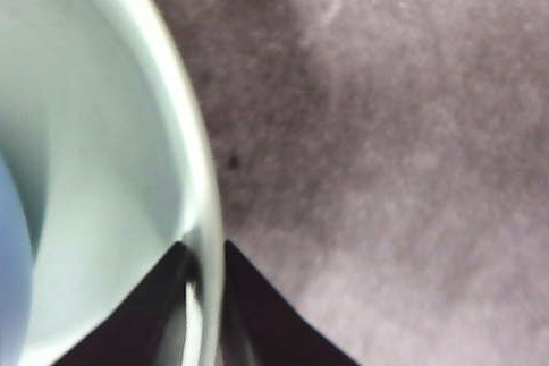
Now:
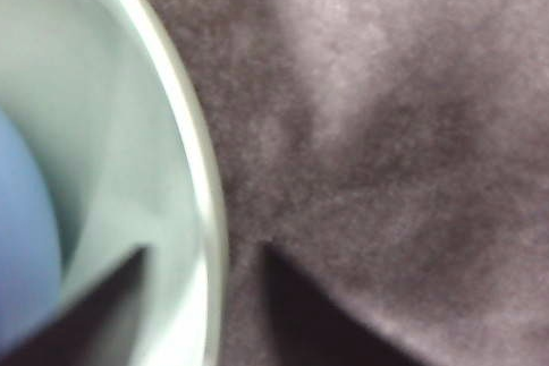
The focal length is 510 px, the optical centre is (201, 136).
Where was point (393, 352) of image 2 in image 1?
on the gripper
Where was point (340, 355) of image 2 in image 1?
on the gripper
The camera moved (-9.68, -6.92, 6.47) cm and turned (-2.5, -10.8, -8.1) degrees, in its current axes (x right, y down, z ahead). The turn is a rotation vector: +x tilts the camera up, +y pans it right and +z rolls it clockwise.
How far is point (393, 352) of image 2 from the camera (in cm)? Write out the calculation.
Same point in image 1: it moves with the camera, so can't triangulate
Estimated depth: about 7.6 cm
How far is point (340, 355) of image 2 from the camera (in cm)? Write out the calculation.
Same point in image 1: it moves with the camera, so can't triangulate
Estimated depth: about 7.5 cm
